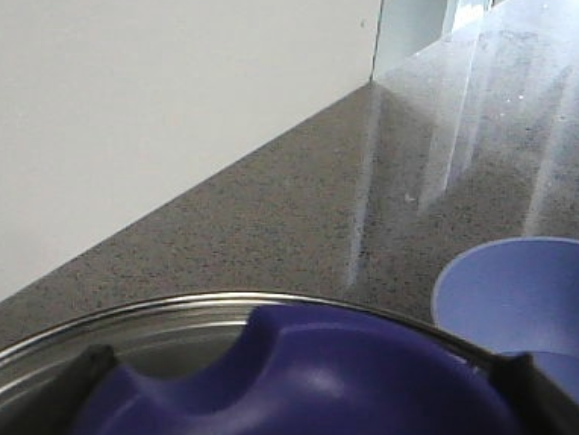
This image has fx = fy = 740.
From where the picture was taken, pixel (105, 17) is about 15 in away.
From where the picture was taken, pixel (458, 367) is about 4 in away.
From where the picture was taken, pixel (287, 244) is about 19 in away.
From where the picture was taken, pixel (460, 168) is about 23 in away.
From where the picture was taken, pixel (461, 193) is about 22 in away.
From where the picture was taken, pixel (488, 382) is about 4 in away.
